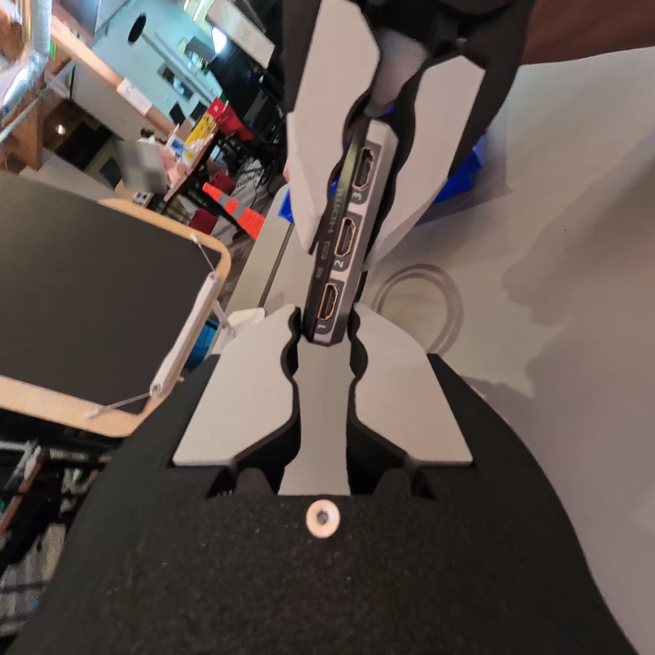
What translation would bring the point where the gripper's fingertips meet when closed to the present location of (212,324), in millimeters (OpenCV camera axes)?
(-809, -13, 1792)

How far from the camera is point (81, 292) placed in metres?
0.406

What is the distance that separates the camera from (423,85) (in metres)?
0.111

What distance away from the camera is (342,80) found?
0.355 feet

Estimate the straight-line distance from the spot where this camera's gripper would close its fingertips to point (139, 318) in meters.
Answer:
0.393

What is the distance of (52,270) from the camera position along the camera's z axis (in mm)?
407

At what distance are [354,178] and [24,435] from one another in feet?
6.035

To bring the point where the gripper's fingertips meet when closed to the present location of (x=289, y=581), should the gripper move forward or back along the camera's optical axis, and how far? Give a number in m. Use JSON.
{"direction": "back", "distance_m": 0.101}

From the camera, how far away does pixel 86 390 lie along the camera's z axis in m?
0.375

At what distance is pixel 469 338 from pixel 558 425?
9.7 cm

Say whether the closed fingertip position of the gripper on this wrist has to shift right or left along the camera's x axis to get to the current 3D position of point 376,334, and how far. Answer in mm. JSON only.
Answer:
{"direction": "right", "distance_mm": 20}

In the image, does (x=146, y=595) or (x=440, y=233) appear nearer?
(x=146, y=595)

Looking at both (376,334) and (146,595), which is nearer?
(146,595)

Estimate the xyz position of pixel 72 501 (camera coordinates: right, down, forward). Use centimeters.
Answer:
(-208.7, 142.5, 224.9)

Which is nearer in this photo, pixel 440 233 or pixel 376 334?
pixel 376 334

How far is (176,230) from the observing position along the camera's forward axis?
1.539 ft

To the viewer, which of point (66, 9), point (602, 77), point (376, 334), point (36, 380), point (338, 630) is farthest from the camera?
point (66, 9)

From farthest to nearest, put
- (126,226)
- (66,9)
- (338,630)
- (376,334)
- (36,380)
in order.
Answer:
(66,9) > (126,226) > (36,380) > (376,334) > (338,630)

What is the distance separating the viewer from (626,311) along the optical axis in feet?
0.663

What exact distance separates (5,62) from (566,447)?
7.438 meters

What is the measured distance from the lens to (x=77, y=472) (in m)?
2.932

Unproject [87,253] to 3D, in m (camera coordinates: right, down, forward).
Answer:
(-0.369, -0.113, 0.422)

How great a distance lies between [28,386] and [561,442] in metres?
0.585

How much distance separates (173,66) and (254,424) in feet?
23.278

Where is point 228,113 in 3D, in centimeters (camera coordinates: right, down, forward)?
(-85.8, -185.8, 238.9)

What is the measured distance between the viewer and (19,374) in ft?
1.187

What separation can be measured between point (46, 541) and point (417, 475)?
15.246 ft
